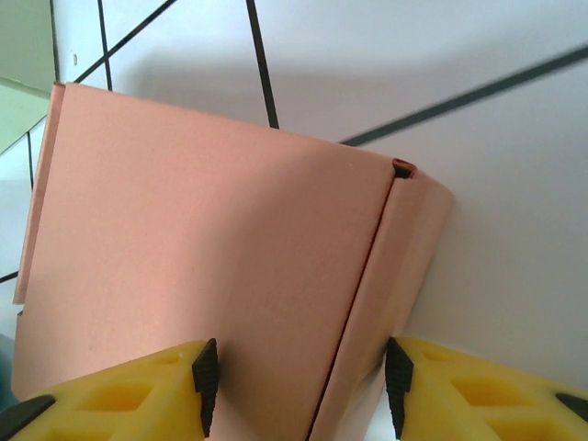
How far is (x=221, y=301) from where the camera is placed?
9.7 cm

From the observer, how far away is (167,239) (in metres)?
0.109

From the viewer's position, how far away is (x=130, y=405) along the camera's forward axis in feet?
0.230

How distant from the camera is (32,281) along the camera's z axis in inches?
6.07

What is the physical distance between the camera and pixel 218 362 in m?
0.094

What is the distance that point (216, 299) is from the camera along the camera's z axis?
98 mm

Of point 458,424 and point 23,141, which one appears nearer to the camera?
point 458,424

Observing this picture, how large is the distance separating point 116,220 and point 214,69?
3.07 inches

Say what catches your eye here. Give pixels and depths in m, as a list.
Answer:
- box (201, 239): 0.101 m

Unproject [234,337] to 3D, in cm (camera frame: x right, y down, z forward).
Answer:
(-1.5, 2.9, 9.4)

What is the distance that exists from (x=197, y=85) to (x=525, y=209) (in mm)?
136

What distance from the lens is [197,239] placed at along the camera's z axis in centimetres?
10.2

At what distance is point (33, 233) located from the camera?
153mm

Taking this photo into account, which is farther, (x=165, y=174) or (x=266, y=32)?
(x=266, y=32)

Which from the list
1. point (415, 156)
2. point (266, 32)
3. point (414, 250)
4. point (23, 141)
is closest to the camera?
point (414, 250)

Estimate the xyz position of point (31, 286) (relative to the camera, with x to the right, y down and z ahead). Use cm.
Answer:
(-11.3, 2.7, 15.5)

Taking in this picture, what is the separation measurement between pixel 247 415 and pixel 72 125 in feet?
0.401

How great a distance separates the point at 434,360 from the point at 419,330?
3.3cm
